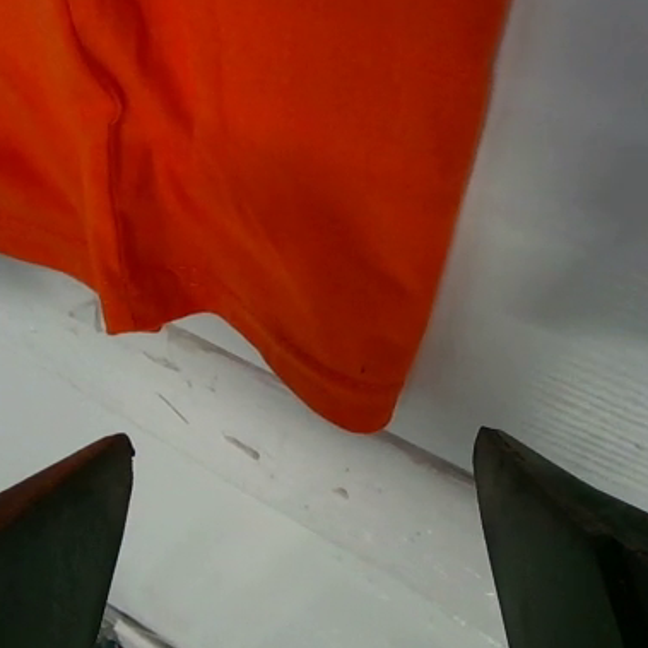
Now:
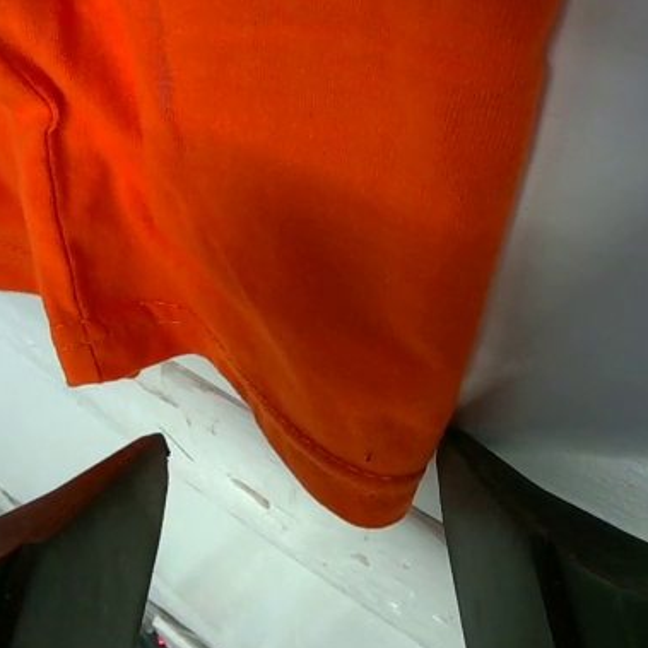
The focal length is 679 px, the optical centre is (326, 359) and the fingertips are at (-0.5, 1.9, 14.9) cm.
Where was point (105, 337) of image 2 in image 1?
[140, 294]
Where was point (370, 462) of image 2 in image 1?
[363, 374]
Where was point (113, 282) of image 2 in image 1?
[149, 250]
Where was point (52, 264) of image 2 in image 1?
[103, 229]
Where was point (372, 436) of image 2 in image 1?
[366, 352]
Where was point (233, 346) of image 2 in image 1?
[250, 294]
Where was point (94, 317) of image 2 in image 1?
[133, 276]
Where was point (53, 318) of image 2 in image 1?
[101, 276]
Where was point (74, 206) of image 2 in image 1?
[124, 184]
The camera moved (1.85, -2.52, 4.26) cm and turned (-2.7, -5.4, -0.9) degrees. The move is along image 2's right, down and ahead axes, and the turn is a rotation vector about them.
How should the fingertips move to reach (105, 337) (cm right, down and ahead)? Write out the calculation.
In image 1: (140, 294)
Lens distortion: small
Corrected for the turn = (140, 294) rotated by (2.7, 5.4, 0.9) degrees = (208, 261)
Disparity in x = 208 − 105 = 103 px
Pixels from centre = 208 − 326 = -118 px
Depth = (focal length × move right − pixels from centre × move ahead) / disparity = (679 × 1.85 − (-118) × 4.26) / 103 = (1256.15 − (-502.68)) / 103 = 1758.83 / 103 = 17.1 cm
Right of the camera = (x − centre x) × depth / focal length = (105 − 326) × 17.1 / 679 = -5.6 cm
Down from the camera = (y − centre y) × depth / focal length = (337 − 359) × 17.1 / 679 = -0.6 cm
Offset = (right, down, depth) − fingertips = (-5.6, -0.6, 17.1) − (-0.5, 1.9, 14.9) = (-5.1, -2.5, 2.2) cm
If I closed now, would that point be between the fingertips? no
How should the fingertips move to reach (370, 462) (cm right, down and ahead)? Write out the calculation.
In image 1: (363, 374)
Lens distortion: small
Corrected for the turn = (363, 374) rotated by (2.7, 5.4, 0.9) degrees = (428, 343)
Disparity in y = 343 − 462 = -119 px
Pixels from centre = 343 − 359 = -16 px
Depth = (focal length × move down − pixels from centre × move ahead) / disparity = (679 × (-2.52) − (-16) × 4.26) / (-119) = (-1711.08 − (-68.16)) / (-119) = -1642.92 / (-119) = 13.8 cm
Right of the camera = (x − centre x) × depth / focal length = (370 − 326) × 13.8 / 679 = 0.9 cm
Down from the camera = (y − centre y) × depth / focal length = (462 − 359) × 13.8 / 679 = 2.1 cm
Offset = (right, down, depth) − fingertips = (0.9, 2.1, 13.8) − (-0.5, 1.9, 14.9) = (1.4, 0.2, -1.1) cm
If I closed now, would that point be between the fingertips? yes
